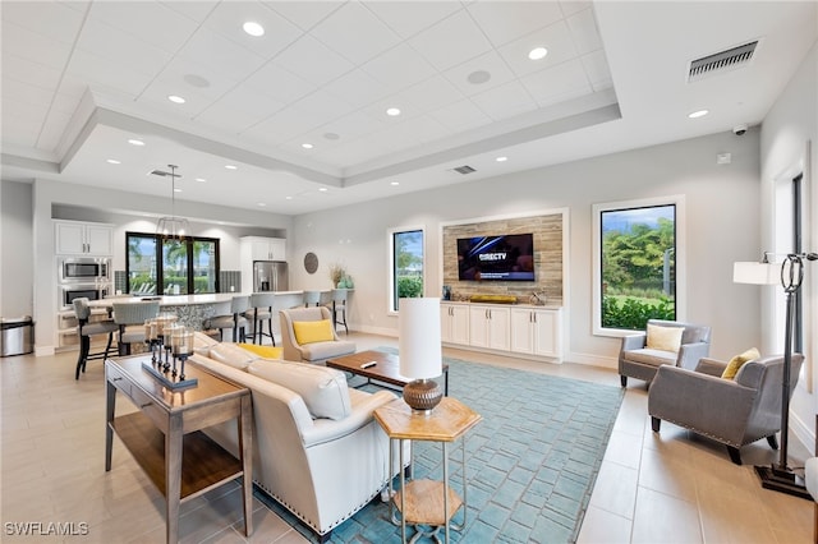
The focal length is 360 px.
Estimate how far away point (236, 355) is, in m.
2.46
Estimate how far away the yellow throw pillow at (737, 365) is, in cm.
277.9
